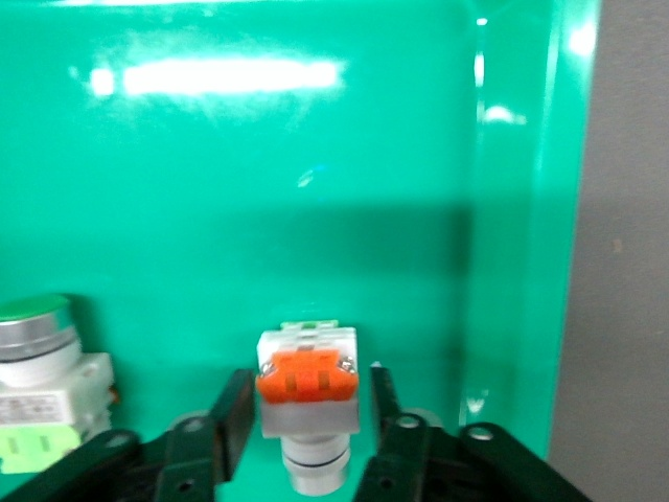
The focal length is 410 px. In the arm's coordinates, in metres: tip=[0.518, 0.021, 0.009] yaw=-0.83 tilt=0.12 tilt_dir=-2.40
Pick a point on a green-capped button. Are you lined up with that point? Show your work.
Green-capped button: pixel (37, 361)
Spot straight below the gripper: (312, 408)
Offset right in the picture: about -0.101 m
Offset up in the picture: about 0.027 m
Picture right, in the arm's axes = (cos(yaw), sin(yaw)) = (cos(-0.83), sin(-0.83)) = (0.675, -0.738)
Picture up, in the arm's axes = (-sin(yaw), cos(yaw)) = (0.738, 0.675)
Move = offset right * picture right + offset up * picture up = -0.101 * (0.675, -0.738) + 0.027 * (0.738, 0.675) = (-0.048, 0.093) m
Target = tip + move = (0.518, 0.021) + (-0.048, 0.093) = (0.470, 0.114) m
Length of the move = sqrt((-0.048)^2 + 0.093^2) = 0.105 m
Lined up (within 0.02 m)? 0.105 >= 0.02, so no
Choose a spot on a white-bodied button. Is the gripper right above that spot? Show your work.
White-bodied button: pixel (309, 393)
Spot straight below the gripper: (312, 408)
Offset right in the picture: about 0.000 m
Offset up in the picture: about 0.016 m
Picture right, in the arm's axes = (cos(yaw), sin(yaw)) = (cos(-0.83), sin(-0.83)) = (0.675, -0.738)
Picture up, in the arm's axes = (-sin(yaw), cos(yaw)) = (0.738, 0.675)
Move = offset right * picture right + offset up * picture up = 0.000 * (0.675, -0.738) + 0.016 * (0.738, 0.675) = (0.012, 0.011) m
Target = tip + move = (0.518, 0.021) + (0.012, 0.011) = (0.530, 0.032) m
Length of the move = sqrt(0.012^2 + 0.011^2) = 0.016 m
Lined up (within 0.02 m)? 0.016 < 0.02, so yes
